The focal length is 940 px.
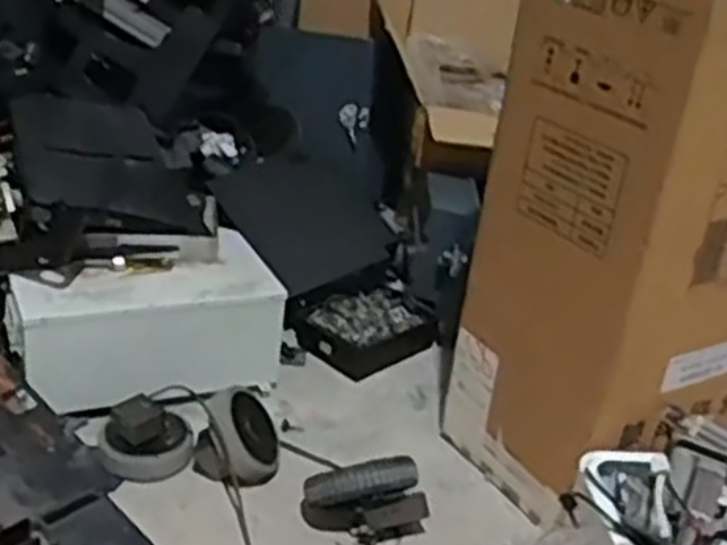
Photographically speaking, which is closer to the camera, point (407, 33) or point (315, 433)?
point (315, 433)

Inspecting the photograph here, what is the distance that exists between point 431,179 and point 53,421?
35.12 inches

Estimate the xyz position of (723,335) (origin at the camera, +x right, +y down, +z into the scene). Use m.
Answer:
(0.522, 0.091, 1.367)

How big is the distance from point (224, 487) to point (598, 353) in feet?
1.927

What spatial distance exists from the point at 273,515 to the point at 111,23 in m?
1.024

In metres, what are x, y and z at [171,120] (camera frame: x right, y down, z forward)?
(-0.388, -0.308, 1.894)

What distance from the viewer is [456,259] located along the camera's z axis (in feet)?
5.852

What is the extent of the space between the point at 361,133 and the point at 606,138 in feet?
3.589

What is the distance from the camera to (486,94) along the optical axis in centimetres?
198.7

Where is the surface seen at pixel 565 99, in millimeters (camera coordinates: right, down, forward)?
(258, -221, 1202)

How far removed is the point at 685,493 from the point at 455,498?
1.358 ft

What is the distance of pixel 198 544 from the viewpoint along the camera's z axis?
1322mm

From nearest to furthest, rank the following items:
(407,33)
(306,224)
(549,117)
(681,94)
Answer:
(681,94) → (549,117) → (306,224) → (407,33)

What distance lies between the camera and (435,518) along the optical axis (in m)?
1.400

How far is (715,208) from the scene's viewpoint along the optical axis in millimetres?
1204

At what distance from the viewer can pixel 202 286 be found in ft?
5.185

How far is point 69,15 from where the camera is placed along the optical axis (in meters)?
1.813

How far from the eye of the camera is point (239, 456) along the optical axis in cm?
140.3

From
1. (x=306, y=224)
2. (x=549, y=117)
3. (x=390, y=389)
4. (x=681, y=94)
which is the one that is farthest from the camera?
(x=306, y=224)

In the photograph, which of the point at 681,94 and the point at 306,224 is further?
the point at 306,224

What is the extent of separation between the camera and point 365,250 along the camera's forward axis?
1.820m

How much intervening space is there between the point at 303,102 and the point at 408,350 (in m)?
0.702

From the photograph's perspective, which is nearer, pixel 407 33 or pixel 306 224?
pixel 306 224
